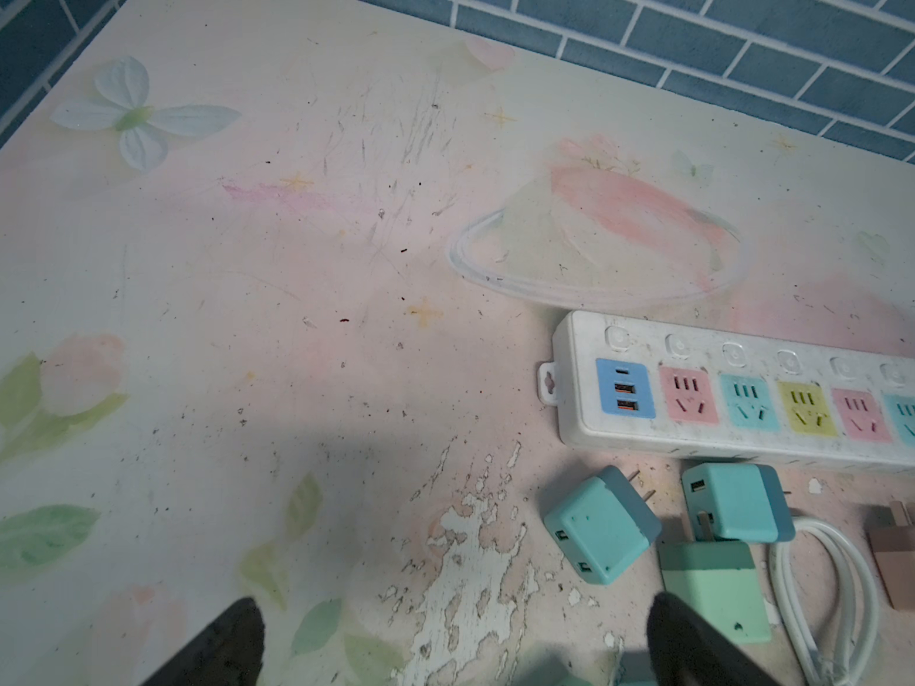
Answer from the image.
I need to move sideways to line up with the white power strip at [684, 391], and the move is six inches right.
Lining my fingers up with the teal plug at [602, 526] takes a sideways move of three inches right.
The teal plug at [602, 526] lies ahead of the gripper tips, along the gripper axis, by four inches.
The along-axis distance from the fingertips to the white power strip works out to six inches.
